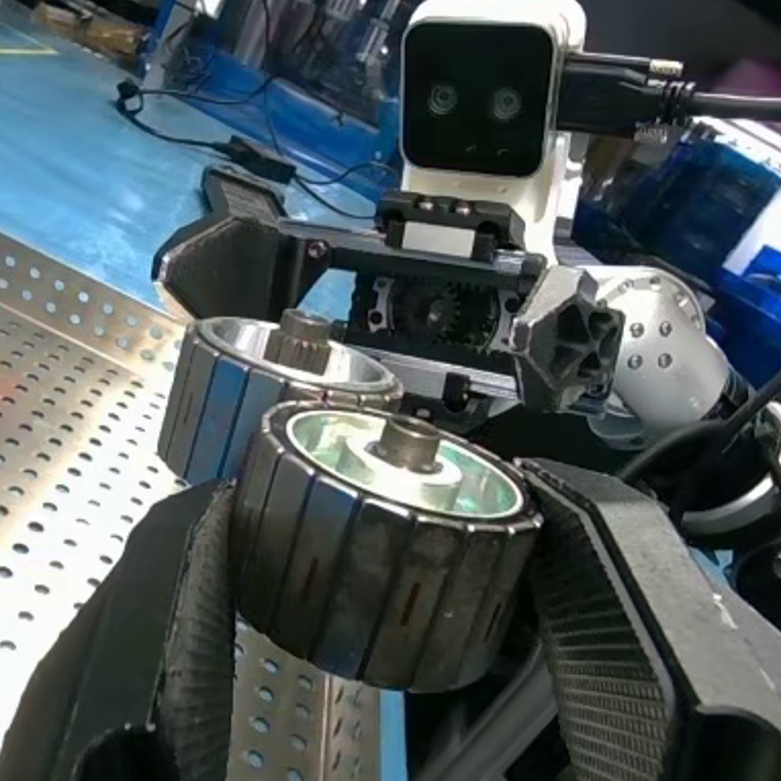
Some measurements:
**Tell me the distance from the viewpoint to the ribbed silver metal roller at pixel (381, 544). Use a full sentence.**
The ribbed silver metal roller at pixel (381, 544) lies at roughly 8.0 cm from the camera.

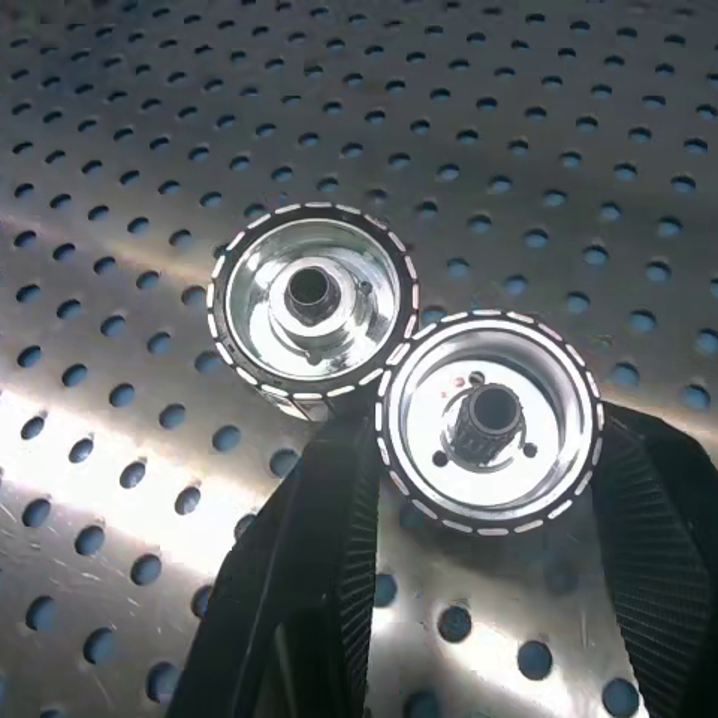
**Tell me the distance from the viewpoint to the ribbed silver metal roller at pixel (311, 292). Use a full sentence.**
The ribbed silver metal roller at pixel (311, 292) lies at roughly 12.3 cm from the camera.

